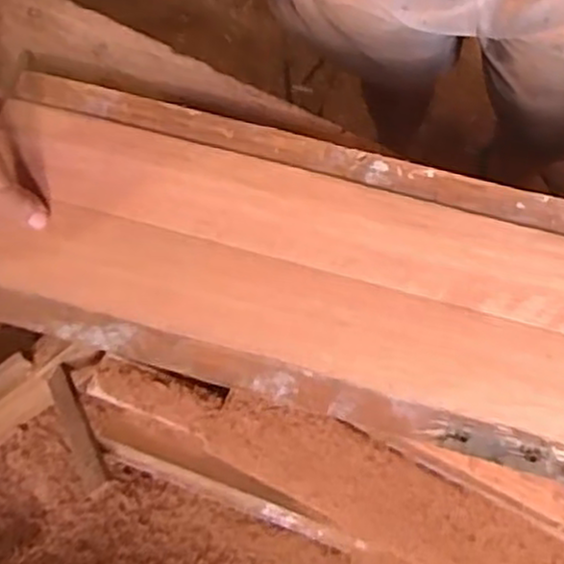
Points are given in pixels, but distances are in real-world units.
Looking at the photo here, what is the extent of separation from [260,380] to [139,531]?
254 millimetres

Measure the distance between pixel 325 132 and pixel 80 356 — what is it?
1.046 feet

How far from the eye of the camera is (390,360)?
56.6 cm

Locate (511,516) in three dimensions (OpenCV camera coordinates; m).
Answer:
(0.219, 0.216, 0.728)

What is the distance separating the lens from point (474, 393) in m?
0.549

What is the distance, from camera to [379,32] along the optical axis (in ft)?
2.392

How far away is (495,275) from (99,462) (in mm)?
373

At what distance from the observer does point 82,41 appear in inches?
27.47

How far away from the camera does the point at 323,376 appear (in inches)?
22.65

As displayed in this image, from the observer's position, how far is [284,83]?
1.389 metres

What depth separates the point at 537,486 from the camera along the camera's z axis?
0.573 m

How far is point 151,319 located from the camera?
23.85 inches

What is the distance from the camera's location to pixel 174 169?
619 millimetres

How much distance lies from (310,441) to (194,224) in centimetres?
23.3

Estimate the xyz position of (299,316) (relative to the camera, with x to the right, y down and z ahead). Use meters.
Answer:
(0.016, 0.024, 0.592)

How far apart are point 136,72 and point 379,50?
26.9cm

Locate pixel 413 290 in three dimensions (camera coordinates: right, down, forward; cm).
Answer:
(10.2, 0.6, 57.3)
